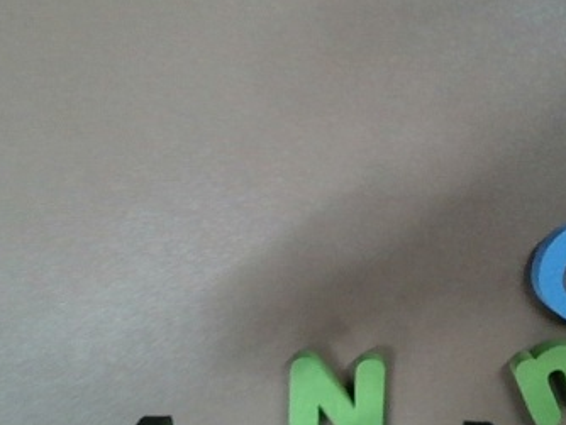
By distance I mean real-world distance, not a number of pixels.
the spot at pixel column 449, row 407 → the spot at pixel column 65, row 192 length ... 6in.
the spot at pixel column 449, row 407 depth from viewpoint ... 8in.
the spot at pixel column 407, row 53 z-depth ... 8in.
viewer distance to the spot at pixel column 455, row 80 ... 8in.
